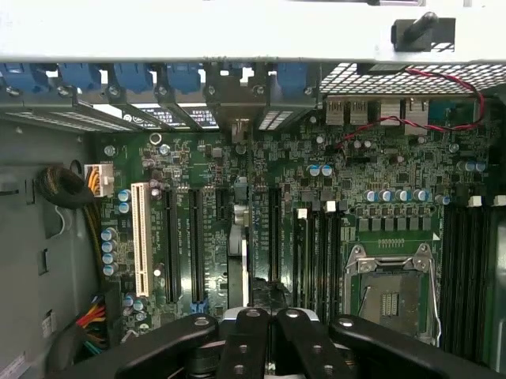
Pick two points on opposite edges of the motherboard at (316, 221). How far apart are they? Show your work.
True span ≈ 27.6 cm
Edges: (102, 219), (446, 223)
Span in pixels = √((446 − 102)² + (223 − 219)²) = 344 px
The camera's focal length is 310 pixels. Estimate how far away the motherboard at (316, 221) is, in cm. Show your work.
Depth = focal length × true span ÷ span in pixels = 310 × 27.6 ÷ 344 = 24.9 cm
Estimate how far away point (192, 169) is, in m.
0.241
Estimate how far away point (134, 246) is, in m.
0.234
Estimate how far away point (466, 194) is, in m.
0.248
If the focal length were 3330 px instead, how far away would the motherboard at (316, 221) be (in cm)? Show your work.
Depth = focal length × true span ÷ span in pixels = 3330 × 27.6 ÷ 344 = 267.2 cm
